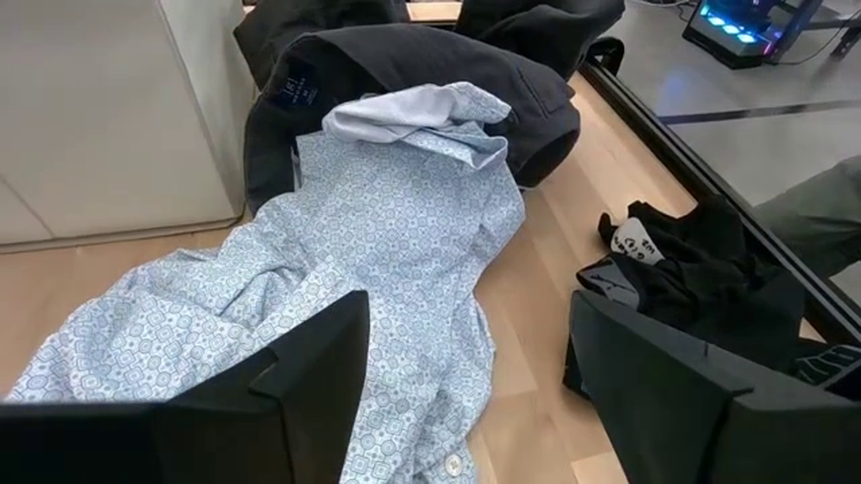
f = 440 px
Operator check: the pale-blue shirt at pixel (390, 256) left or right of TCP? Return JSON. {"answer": "left"}
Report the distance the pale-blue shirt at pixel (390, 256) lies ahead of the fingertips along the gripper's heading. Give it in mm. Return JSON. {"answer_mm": 181}
